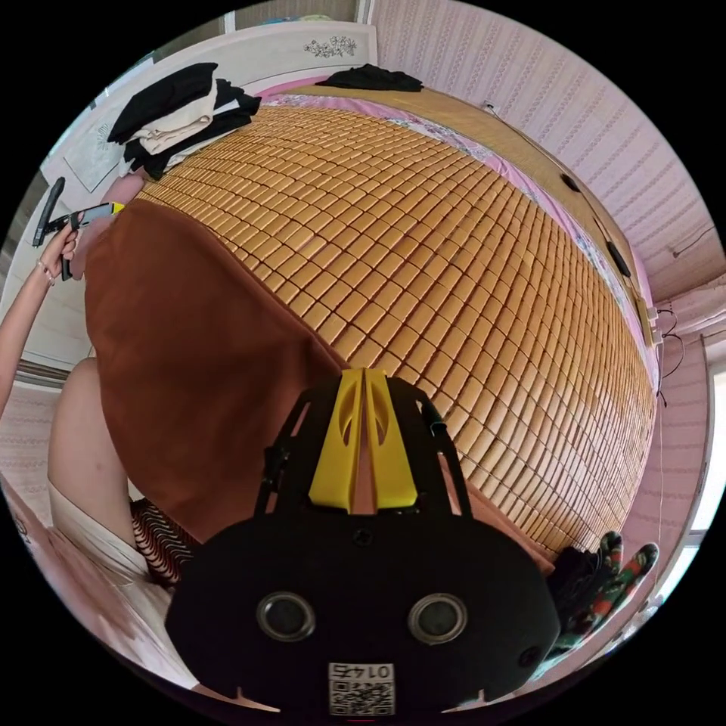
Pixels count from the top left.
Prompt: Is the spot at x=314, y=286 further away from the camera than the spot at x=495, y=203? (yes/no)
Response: no

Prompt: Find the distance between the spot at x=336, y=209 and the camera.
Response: ~288 millimeters

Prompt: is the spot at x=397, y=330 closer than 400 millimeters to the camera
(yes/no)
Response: yes

